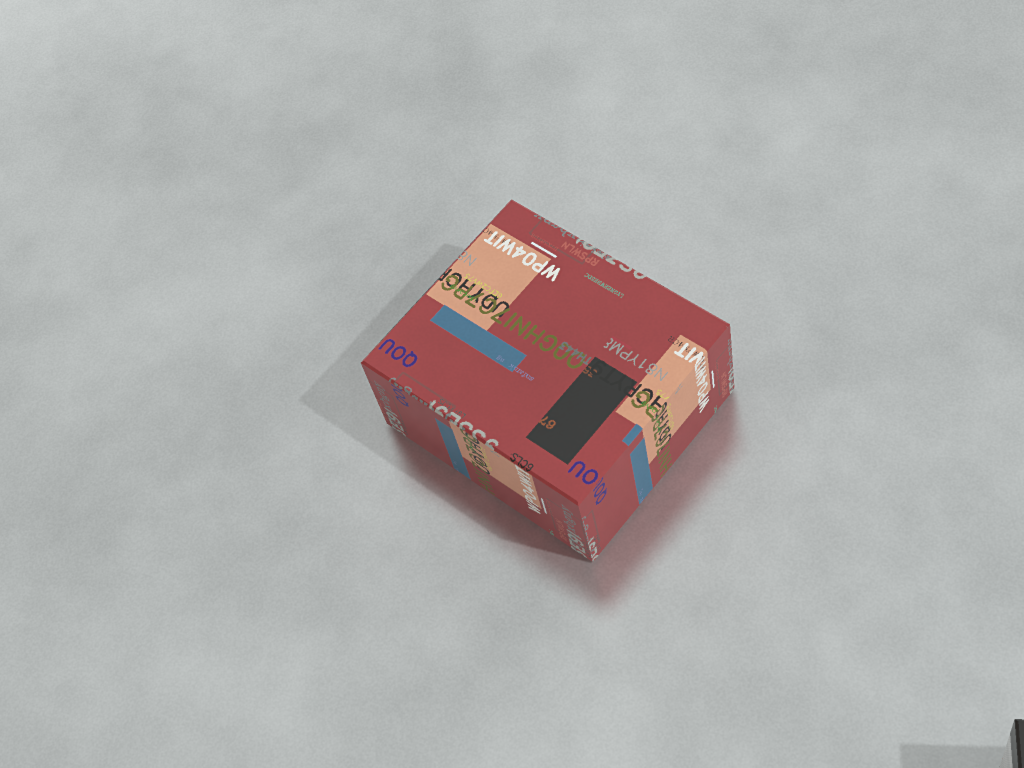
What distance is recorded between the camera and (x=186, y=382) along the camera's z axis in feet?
1.773

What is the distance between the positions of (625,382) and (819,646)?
0.296 ft

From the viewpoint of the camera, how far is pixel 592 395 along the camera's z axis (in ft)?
1.546

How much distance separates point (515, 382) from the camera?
47.7 cm

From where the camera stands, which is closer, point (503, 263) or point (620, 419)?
point (620, 419)

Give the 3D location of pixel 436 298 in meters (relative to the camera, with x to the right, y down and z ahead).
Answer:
(-0.022, -0.025, 0.496)

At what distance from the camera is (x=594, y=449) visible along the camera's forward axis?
462 mm

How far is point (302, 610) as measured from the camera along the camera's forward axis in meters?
0.493

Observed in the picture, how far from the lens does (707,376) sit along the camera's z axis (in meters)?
0.484

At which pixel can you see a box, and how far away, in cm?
[553, 376], 47.6 cm

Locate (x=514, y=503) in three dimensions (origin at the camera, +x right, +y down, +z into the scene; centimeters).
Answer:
(0.1, 3.5, 49.4)

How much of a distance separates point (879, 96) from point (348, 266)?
0.185 meters

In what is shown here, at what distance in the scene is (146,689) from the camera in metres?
0.487

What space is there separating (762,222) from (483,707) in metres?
0.181

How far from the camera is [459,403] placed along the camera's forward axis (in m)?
0.476

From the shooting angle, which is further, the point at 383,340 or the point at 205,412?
the point at 205,412

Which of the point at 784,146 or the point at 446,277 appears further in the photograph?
the point at 784,146
